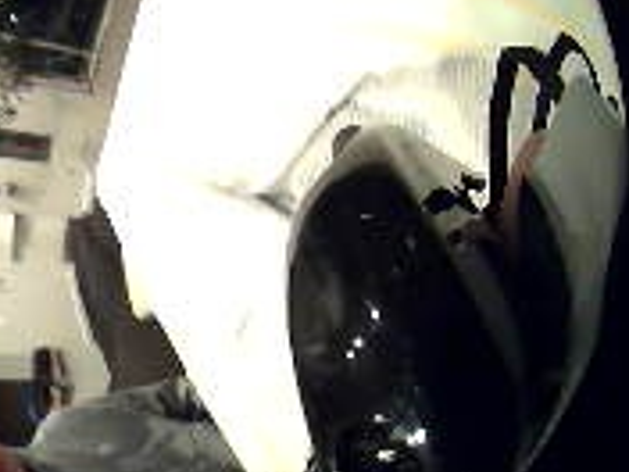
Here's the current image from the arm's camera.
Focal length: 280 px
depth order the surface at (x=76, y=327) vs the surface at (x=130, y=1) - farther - the surface at (x=76, y=327)
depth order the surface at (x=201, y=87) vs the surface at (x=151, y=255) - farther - the surface at (x=151, y=255)
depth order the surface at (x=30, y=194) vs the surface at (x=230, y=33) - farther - the surface at (x=30, y=194)
